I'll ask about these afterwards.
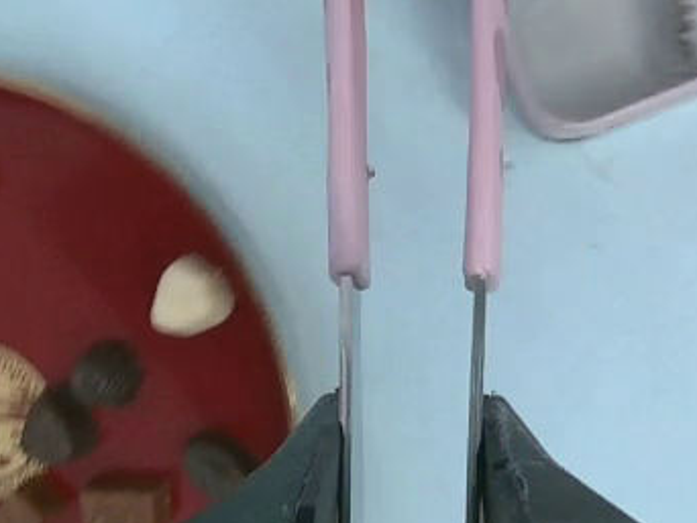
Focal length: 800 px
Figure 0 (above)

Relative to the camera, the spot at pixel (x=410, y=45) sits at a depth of 31.3 centimeters.
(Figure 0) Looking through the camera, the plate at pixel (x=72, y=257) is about 35.0 centimeters away.
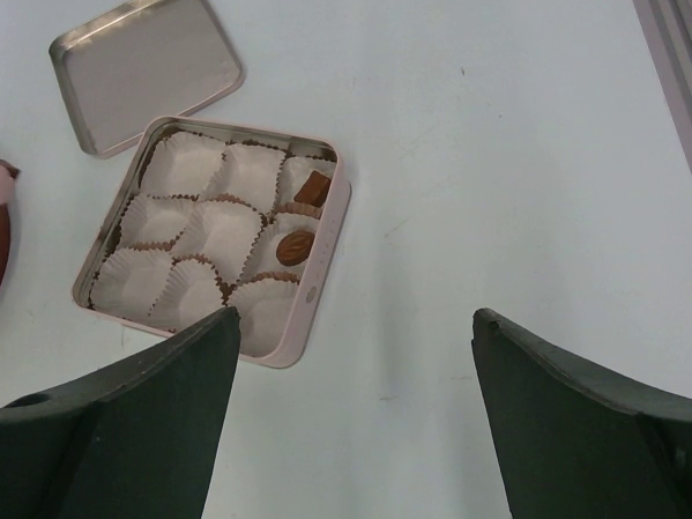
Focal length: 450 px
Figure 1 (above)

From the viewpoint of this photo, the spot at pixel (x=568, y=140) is 38.6 centimeters away.
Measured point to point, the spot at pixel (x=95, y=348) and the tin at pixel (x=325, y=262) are 21.7 centimeters apart.
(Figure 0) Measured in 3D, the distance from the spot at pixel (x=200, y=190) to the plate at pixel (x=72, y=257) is 6.4 centimeters.
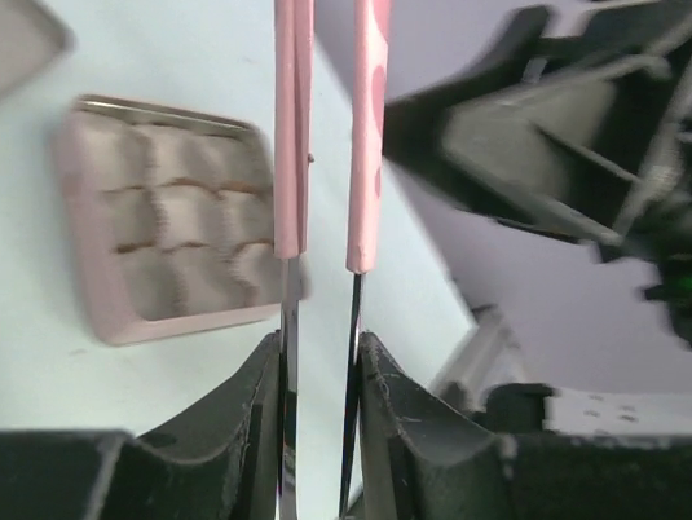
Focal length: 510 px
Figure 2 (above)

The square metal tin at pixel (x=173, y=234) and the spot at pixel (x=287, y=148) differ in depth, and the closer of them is the spot at pixel (x=287, y=148).
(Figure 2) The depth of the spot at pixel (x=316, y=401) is 48.9 centimeters.
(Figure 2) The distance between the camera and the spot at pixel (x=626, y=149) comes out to 19.3 centimeters.
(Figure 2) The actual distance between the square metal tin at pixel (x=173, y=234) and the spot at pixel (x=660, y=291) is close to 33.9 centimeters.
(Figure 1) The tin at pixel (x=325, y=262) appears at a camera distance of 37.0 centimeters.
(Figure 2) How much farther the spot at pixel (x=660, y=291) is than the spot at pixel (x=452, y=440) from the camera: 21.7 centimeters.
